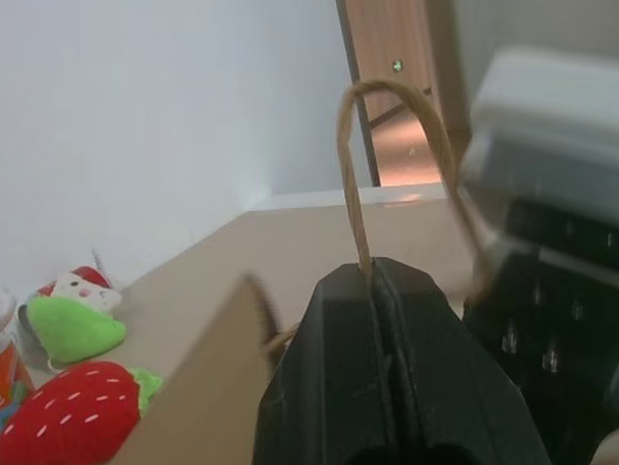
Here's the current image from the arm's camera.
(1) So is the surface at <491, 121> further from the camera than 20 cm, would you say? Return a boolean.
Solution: false
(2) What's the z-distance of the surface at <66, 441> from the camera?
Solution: The depth is 36.9 cm.
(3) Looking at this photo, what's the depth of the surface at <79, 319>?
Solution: 54.6 cm, roughly.
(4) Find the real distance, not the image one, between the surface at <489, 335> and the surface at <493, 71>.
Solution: I get 5.9 cm.
